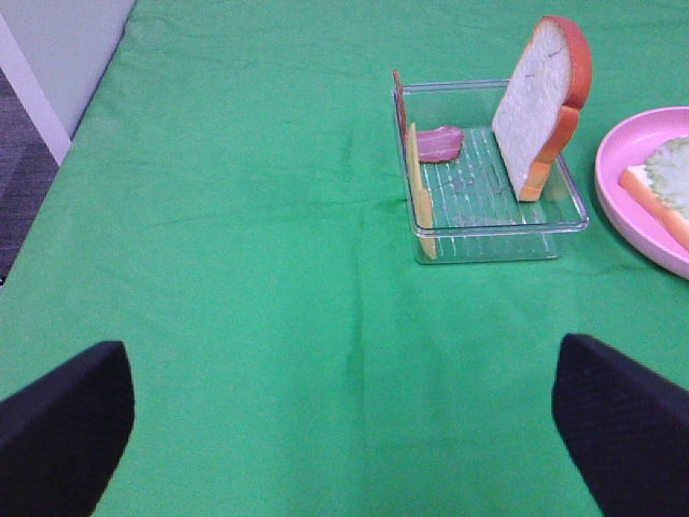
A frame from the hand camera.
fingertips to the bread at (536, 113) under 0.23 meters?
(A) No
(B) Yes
A

